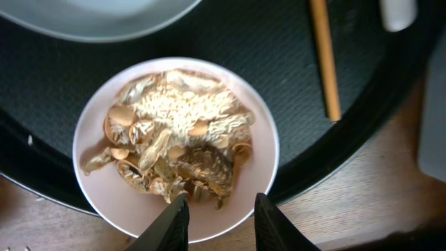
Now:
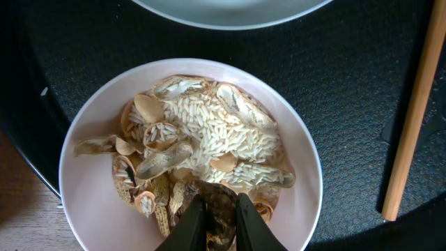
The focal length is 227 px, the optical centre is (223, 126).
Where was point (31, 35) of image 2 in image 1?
out of view
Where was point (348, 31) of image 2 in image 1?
out of view
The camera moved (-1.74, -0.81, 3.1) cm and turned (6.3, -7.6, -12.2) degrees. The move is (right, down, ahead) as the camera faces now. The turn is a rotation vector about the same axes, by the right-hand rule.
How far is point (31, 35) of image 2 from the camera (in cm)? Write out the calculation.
In image 1: out of view, so can't triangulate
Estimated depth ~ 13.9 cm
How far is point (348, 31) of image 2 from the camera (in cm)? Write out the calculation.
In image 1: out of view, so can't triangulate
Estimated depth ~ 13.1 cm
